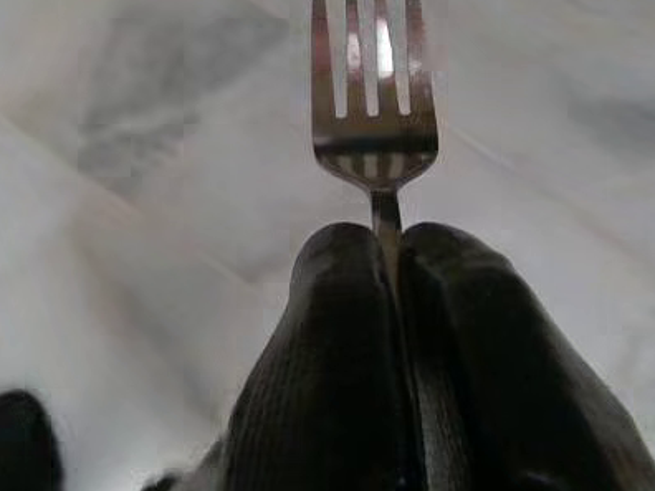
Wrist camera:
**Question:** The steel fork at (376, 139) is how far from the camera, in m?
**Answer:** around 0.117 meters

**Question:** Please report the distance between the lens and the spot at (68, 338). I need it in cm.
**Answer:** around 66.1 centimeters

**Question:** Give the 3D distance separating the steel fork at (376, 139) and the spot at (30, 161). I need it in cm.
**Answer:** around 65.4 centimeters

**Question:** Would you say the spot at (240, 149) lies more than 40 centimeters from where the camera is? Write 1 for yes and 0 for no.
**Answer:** 1

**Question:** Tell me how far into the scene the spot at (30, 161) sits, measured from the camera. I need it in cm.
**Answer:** around 68.0 centimeters

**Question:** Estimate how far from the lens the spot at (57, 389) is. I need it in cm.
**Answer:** around 65.6 centimeters

